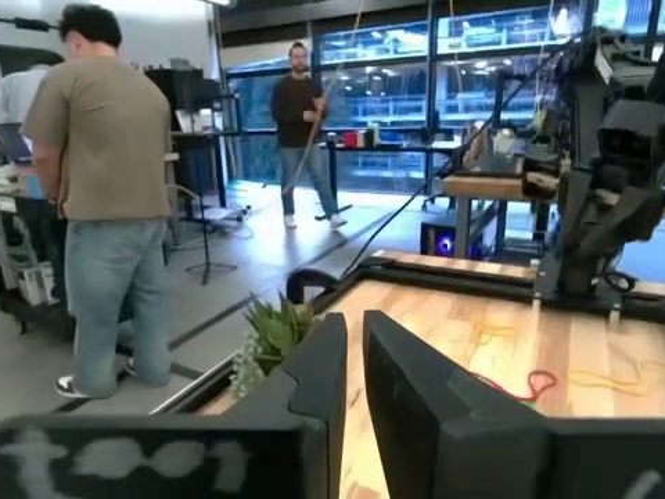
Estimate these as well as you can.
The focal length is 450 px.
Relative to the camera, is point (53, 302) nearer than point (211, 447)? nope
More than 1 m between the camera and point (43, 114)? yep
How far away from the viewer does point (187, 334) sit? Roughly 2.66 m from the viewpoint.
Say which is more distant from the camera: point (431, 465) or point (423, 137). Point (423, 137), it's more distant.
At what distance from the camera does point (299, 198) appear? 5.53 m, roughly.
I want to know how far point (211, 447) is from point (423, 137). Looks like 5.22 m.
